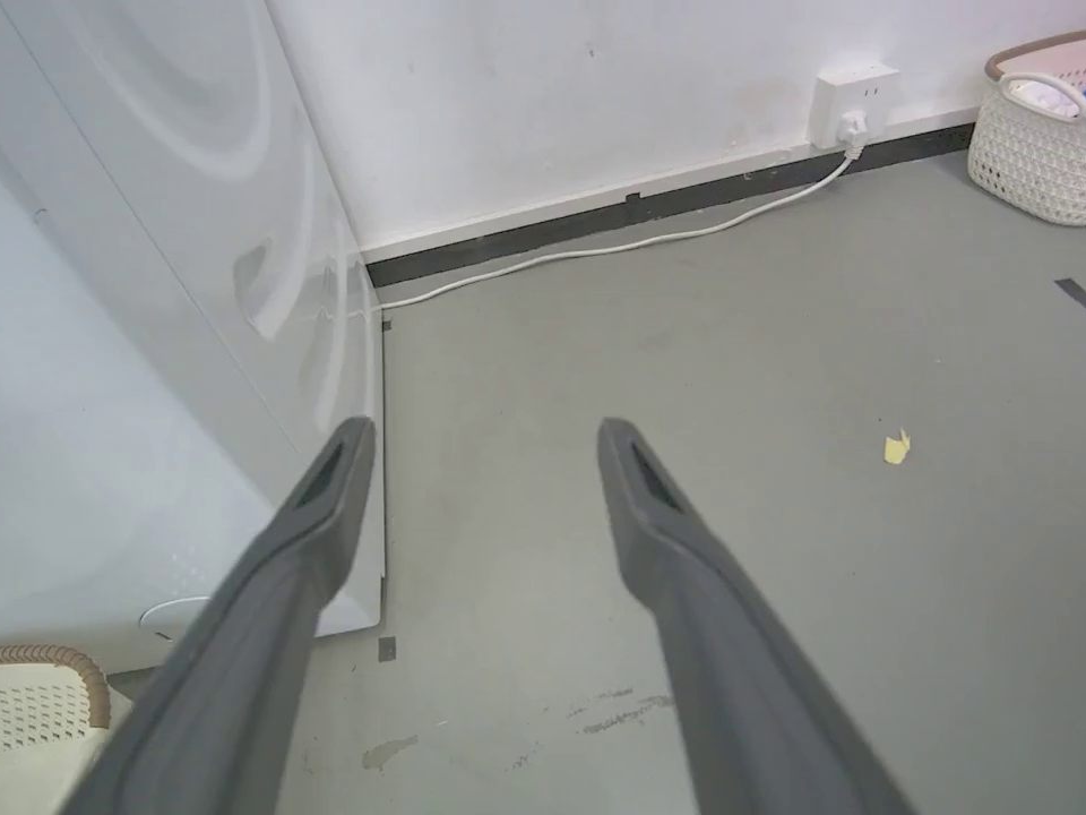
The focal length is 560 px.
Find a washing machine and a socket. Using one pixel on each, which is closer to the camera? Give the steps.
Washing machine: at (65, 312), depth ≈ 21.4 cm
Socket: at (854, 88), depth ≈ 68.7 cm
Compare the depths: 21.4 < 68.7
Closer to the camera: washing machine
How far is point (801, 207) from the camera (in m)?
0.77
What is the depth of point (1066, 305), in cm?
58.1
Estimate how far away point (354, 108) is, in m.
0.67
